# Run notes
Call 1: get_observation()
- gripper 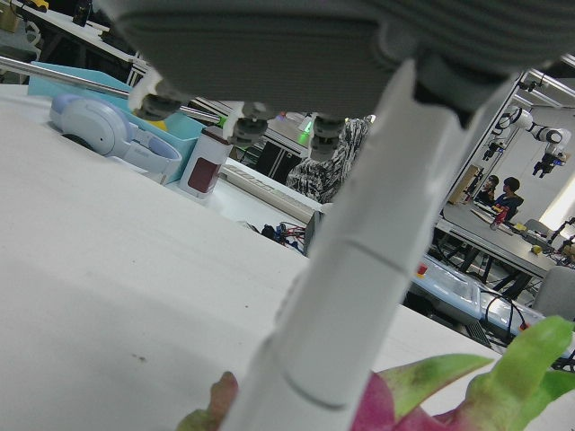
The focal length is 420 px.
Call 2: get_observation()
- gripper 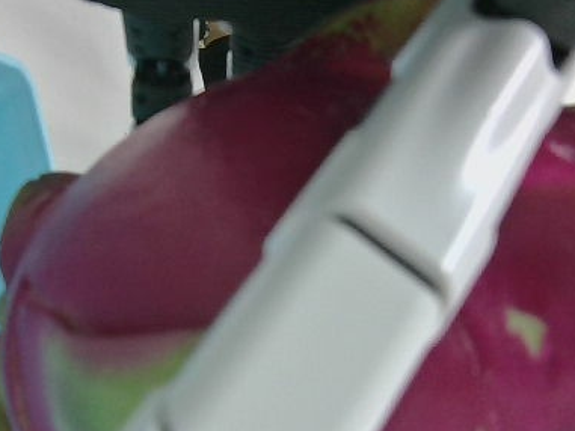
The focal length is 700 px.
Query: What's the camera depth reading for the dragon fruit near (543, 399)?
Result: 8.8 centimeters.
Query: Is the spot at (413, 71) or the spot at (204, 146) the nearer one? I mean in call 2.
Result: The spot at (413, 71).
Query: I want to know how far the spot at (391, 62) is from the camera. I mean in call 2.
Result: 9.4 centimeters.
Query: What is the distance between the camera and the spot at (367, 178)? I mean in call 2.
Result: 6.7 centimeters.
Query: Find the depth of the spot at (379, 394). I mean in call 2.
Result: 6.4 centimeters.
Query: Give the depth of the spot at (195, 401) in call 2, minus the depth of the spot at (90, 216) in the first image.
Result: -35.5 centimeters.
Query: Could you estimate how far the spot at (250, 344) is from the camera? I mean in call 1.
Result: 35.3 centimeters.
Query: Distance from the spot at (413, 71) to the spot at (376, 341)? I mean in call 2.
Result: 2.8 centimeters.
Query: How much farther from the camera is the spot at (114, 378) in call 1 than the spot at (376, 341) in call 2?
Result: 19.5 centimeters.
